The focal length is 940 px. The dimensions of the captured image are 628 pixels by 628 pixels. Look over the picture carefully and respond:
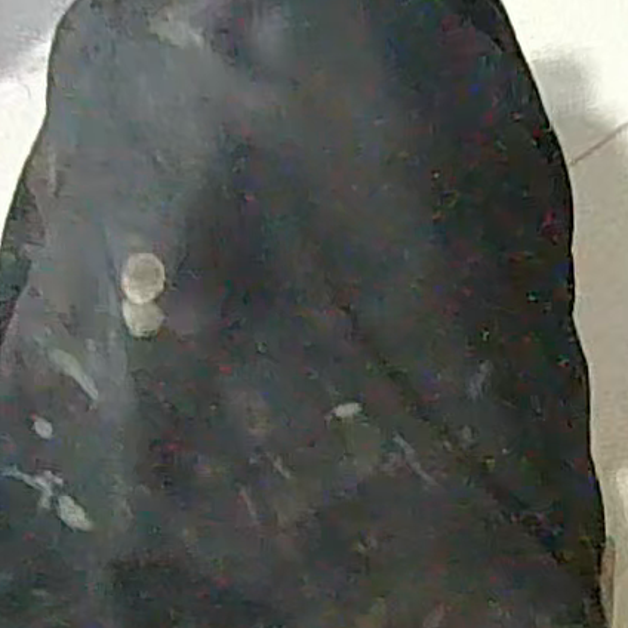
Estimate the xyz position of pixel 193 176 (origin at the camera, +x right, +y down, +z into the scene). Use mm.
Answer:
(-27, -30, 217)

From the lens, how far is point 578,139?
635 millimetres

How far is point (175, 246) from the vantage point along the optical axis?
21.9cm

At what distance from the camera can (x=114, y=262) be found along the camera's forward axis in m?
0.221

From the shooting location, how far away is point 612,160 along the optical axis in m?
0.638

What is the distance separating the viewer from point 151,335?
22.4 cm

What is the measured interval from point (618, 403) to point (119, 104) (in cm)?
50.2

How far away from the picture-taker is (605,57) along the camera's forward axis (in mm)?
628

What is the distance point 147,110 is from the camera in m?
0.218

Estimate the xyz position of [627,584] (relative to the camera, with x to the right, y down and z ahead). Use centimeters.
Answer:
(21.5, 18.7, 64.9)

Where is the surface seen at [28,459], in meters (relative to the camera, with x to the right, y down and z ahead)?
(-0.084, 0.043, 0.271)

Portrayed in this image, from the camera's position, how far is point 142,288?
0.219 m

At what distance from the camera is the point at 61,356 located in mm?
244
